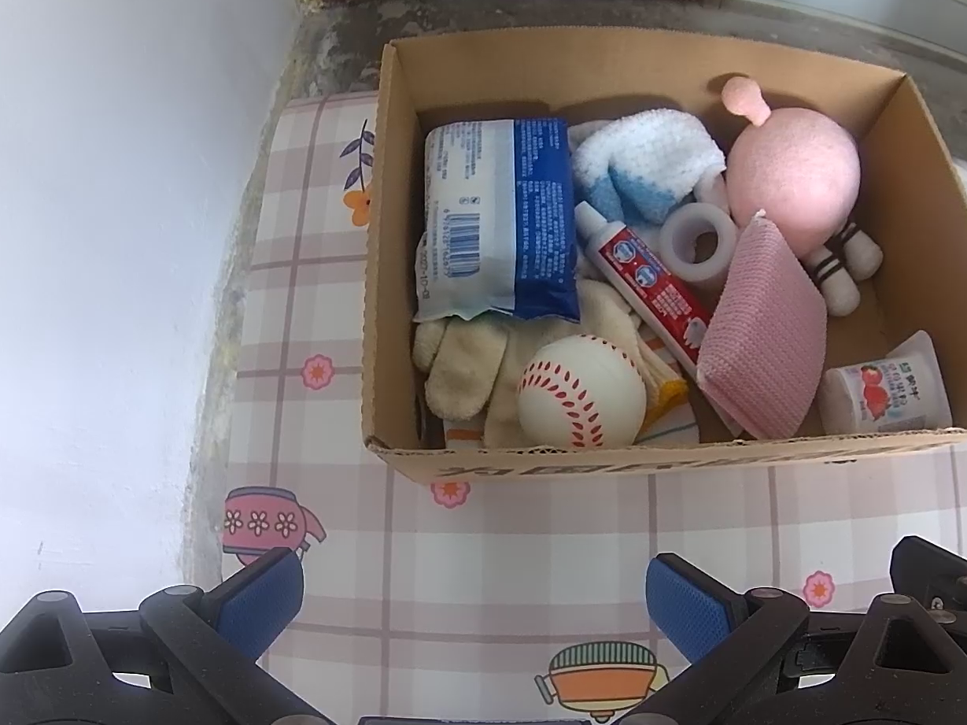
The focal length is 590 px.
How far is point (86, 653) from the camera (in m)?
0.069
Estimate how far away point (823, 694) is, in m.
0.063
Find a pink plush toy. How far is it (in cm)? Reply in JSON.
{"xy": [794, 166], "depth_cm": 26.0}
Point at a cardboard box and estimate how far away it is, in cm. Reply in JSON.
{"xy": [934, 283], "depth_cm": 25.3}
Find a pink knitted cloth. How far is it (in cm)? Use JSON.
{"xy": [763, 347], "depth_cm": 25.7}
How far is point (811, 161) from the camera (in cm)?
25.7
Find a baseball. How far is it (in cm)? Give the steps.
Pixel: (580, 393)
Edges: (518, 391), (645, 391)
Apparent span = 645 − 518 = 127 px
Physical span ≈ 5.5 cm
Depth = focal length × physical span ÷ apparent span = 590 × 5.5 ÷ 127 = 25.6 cm
